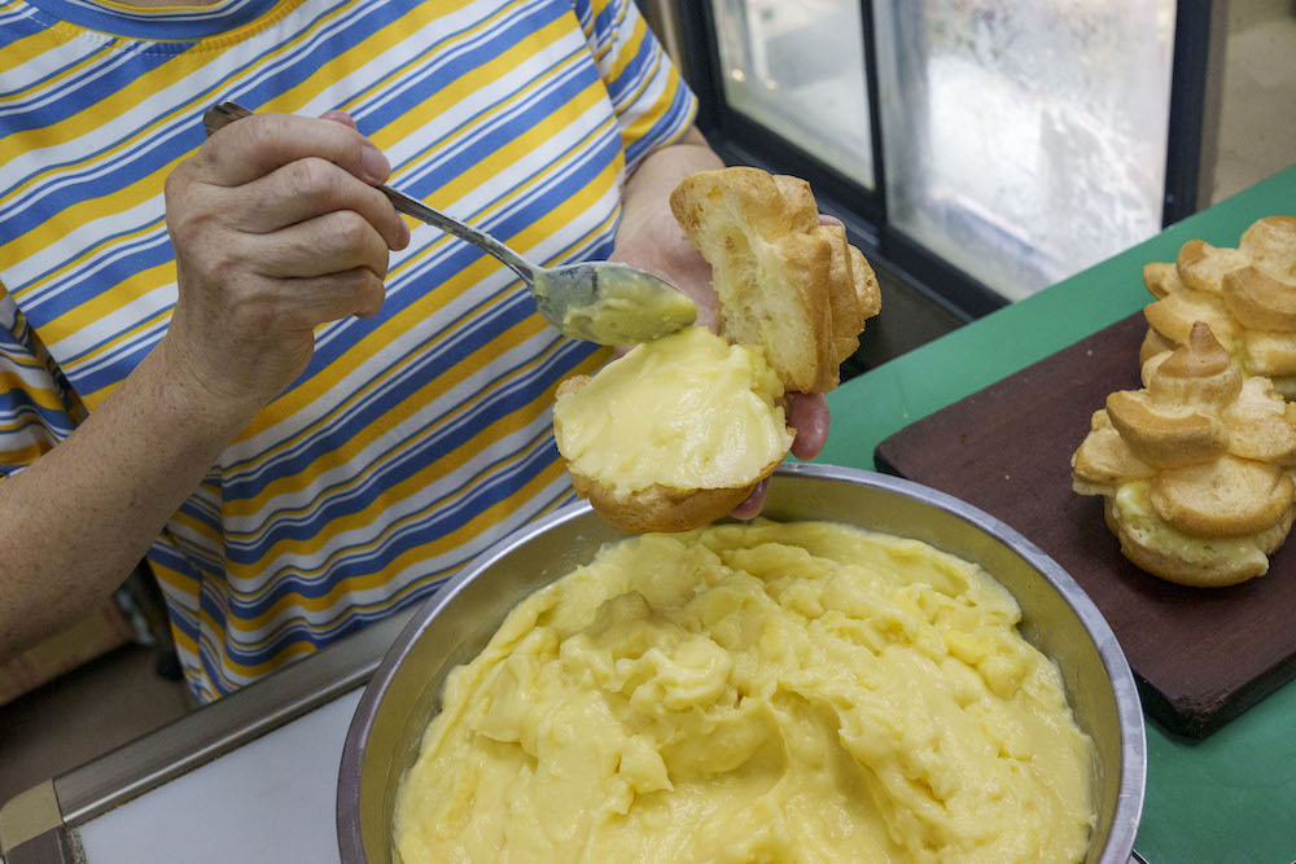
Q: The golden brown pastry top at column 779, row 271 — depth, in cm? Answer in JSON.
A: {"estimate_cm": 56.3}
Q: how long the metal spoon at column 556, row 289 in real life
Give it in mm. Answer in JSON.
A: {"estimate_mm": 188}
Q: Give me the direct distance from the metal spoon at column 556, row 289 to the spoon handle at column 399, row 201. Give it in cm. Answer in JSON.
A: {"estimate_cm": 6.7}
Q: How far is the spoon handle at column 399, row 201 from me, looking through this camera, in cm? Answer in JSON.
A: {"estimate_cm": 55.4}
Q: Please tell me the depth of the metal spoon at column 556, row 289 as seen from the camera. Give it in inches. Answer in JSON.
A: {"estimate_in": 23.1}
